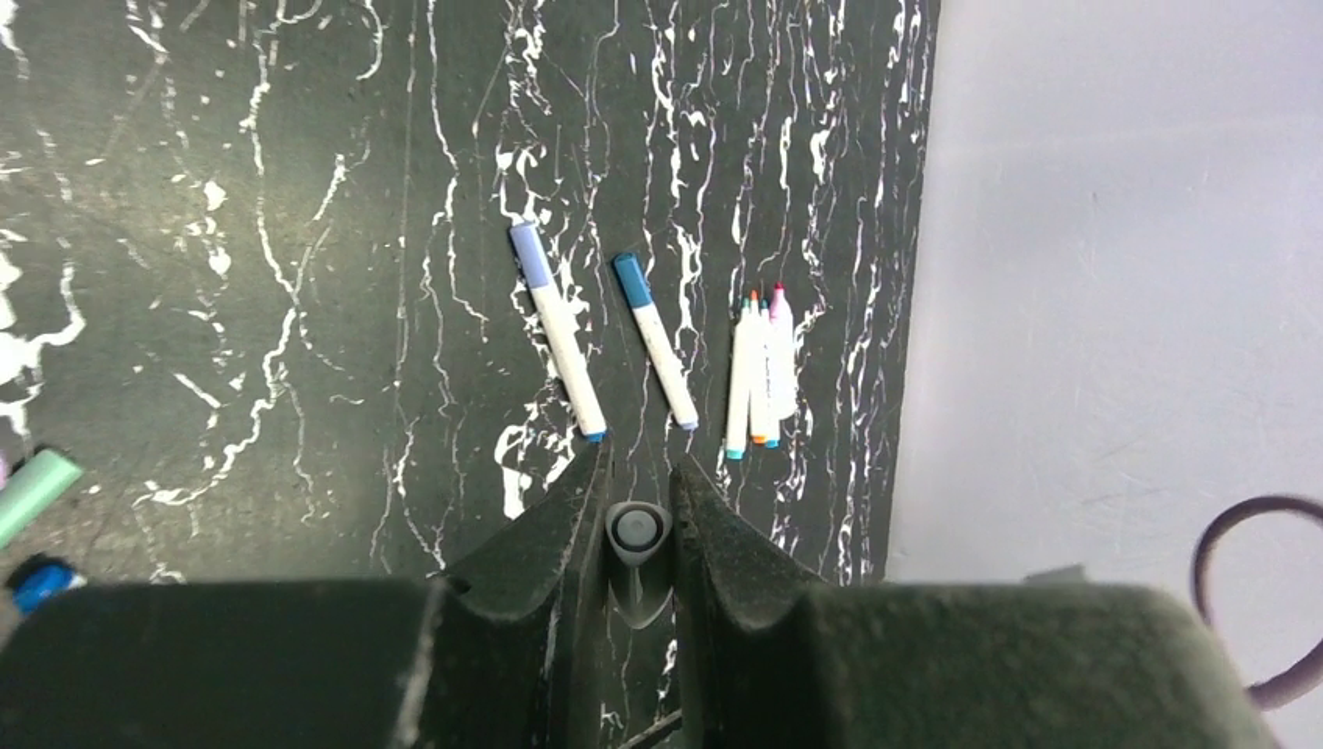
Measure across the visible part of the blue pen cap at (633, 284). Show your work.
Real size ≈ 3.2 cm
Edge pixels: (622, 252), (642, 306)
Size in the image = √((642 - 622)² + (306 - 252)²) = 58 px
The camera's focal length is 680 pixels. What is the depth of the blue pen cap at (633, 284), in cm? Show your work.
Distance from the camera = focal length · real size / size in the image = 680 · 3.2 / 58 = 37.5 cm
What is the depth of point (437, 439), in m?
0.300
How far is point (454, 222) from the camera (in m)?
0.295
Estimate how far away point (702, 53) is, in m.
0.413
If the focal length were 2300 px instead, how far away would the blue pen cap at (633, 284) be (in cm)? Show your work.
Distance from the camera = focal length · real size / size in the image = 2300 · 3.2 / 58 = 126.9 cm
